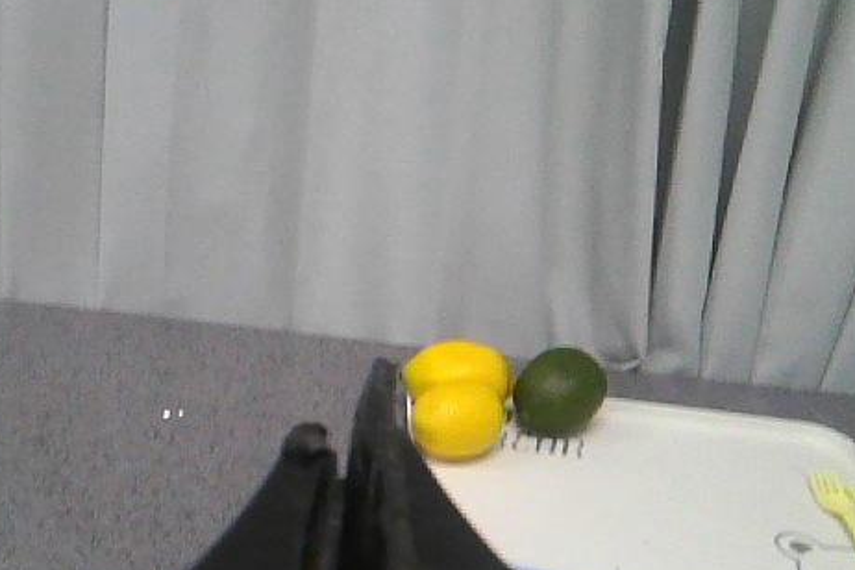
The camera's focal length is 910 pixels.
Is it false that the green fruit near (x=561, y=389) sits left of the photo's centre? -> yes
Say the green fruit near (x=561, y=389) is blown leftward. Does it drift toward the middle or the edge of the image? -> the middle
